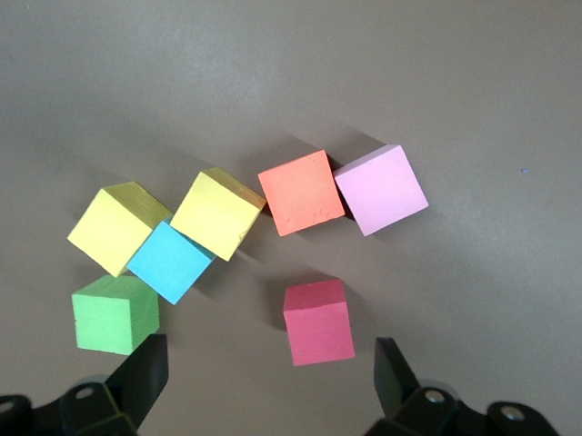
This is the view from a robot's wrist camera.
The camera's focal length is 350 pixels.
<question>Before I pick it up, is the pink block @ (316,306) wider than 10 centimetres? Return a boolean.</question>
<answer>False</answer>
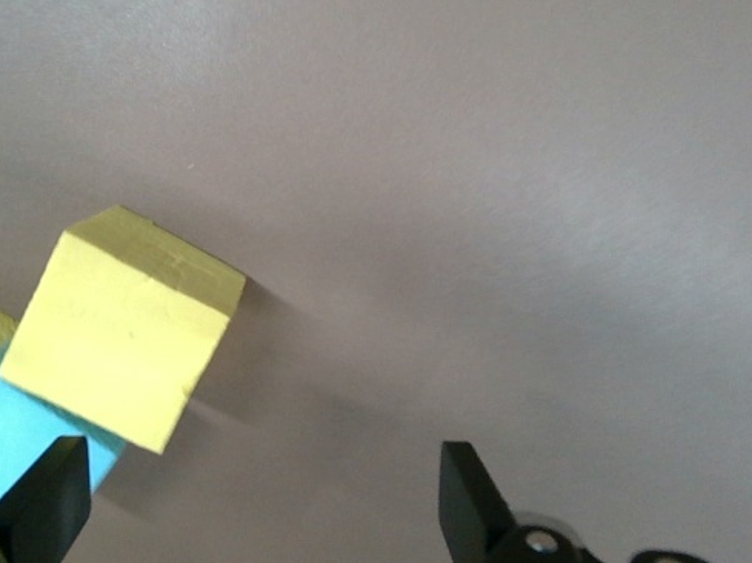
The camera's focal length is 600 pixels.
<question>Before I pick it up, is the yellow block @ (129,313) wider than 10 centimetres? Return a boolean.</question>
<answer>False</answer>
